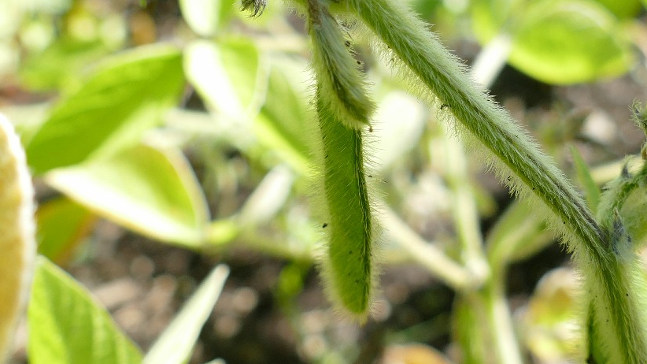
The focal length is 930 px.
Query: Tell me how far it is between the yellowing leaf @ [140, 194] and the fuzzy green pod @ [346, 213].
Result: roughly 9.2 cm
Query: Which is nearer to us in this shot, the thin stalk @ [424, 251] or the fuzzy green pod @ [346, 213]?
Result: the fuzzy green pod
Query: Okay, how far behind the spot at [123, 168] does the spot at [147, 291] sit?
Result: roughly 6.4 cm
